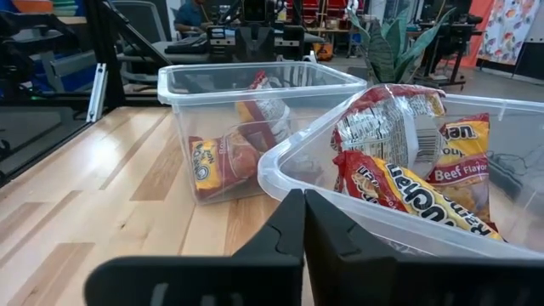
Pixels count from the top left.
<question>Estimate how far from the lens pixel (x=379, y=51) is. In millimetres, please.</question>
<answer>530 millimetres</answer>
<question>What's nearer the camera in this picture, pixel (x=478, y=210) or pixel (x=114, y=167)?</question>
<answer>pixel (x=478, y=210)</answer>
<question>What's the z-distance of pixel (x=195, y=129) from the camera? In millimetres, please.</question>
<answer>319 millimetres</answer>
